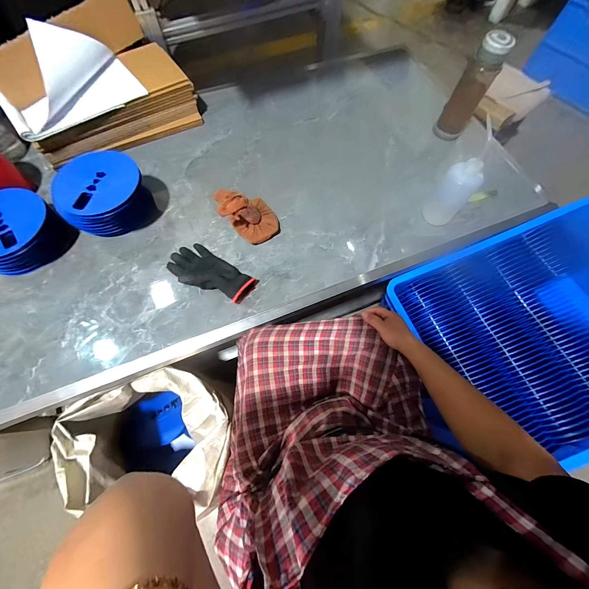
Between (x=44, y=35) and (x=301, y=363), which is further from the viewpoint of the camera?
(x=44, y=35)

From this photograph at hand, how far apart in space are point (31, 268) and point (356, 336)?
2.287 ft

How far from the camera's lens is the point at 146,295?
58.6 cm

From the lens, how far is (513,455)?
0.36 metres

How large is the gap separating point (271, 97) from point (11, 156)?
73.4cm

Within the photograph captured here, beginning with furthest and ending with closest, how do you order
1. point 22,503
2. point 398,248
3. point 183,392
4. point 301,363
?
point 22,503 > point 398,248 > point 183,392 > point 301,363

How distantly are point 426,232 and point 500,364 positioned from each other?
386 mm

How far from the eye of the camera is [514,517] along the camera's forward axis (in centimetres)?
22.0

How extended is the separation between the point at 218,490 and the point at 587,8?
110.61 inches

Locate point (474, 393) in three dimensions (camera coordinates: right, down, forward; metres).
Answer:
(0.292, 0.160, 0.434)

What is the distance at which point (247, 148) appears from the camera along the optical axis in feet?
2.49

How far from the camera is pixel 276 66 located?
1.45 m

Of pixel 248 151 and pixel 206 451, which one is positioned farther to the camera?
pixel 248 151

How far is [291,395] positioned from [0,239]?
661 millimetres

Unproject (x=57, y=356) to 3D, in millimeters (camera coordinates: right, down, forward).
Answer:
(-474, 124, 536)

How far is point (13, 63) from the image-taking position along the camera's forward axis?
61.2 centimetres

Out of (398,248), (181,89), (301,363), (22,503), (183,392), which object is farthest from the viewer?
(22,503)

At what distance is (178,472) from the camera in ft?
1.70

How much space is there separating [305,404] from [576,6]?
2.65 metres

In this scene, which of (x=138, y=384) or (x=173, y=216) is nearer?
(x=138, y=384)

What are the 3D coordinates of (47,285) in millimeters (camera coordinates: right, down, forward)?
(-553, -20, 599)

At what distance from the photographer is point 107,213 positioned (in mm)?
571

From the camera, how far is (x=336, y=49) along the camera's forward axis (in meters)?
1.07
